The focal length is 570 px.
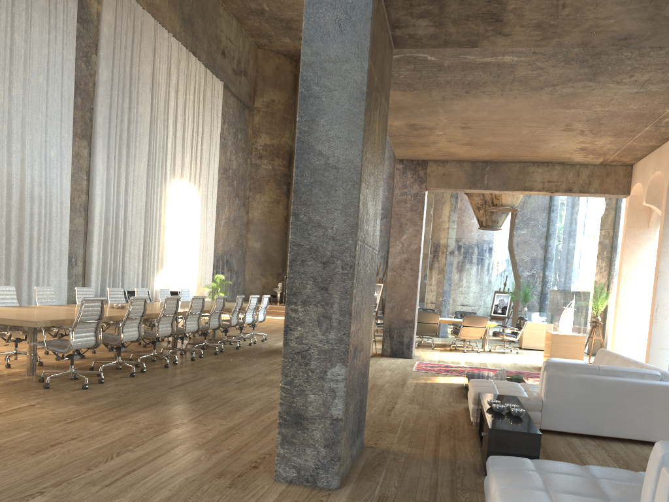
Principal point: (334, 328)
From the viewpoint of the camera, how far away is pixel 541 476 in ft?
10.4

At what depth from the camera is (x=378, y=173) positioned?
4382 millimetres

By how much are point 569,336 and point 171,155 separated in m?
13.5

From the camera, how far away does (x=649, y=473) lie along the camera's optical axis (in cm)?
271

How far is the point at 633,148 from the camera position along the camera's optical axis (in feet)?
30.3

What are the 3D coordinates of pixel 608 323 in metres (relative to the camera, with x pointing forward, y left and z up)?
(21.22, -10.13, 0.20)

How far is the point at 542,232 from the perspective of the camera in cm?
1677

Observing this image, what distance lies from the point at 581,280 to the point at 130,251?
21.9 m

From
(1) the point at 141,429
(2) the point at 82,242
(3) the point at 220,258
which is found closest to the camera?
(1) the point at 141,429

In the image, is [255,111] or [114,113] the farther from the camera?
[255,111]

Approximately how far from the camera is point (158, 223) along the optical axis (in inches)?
704

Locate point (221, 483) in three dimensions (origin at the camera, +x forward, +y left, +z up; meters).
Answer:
(3.74, 0.74, -1.01)

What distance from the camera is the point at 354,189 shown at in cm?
364

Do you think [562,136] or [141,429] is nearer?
[141,429]

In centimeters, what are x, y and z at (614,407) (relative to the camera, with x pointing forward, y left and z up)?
(560, -273, -77)

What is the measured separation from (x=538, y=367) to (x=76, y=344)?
8525 millimetres

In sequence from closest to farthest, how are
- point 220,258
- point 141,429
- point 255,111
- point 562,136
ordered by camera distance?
point 141,429
point 562,136
point 220,258
point 255,111

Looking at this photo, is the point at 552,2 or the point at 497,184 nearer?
the point at 552,2

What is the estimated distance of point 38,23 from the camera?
12196 mm

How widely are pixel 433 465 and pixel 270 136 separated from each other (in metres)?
24.0

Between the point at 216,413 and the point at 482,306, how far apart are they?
790 inches

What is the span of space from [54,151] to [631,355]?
42.2 ft

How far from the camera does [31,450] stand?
4.13m
